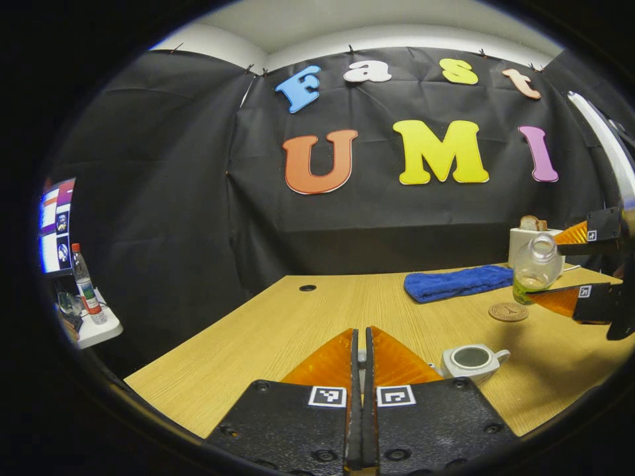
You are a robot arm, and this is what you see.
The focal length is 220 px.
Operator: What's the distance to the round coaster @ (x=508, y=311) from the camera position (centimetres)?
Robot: 25.3
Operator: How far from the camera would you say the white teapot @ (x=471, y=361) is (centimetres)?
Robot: 13.4
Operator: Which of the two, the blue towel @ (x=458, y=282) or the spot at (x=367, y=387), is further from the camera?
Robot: blue towel @ (x=458, y=282)
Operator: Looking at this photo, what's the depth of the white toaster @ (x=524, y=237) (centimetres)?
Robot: 38.6
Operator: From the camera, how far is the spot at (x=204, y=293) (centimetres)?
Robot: 70.2
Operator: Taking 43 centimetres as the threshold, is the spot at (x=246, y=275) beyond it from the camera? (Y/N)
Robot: Y.
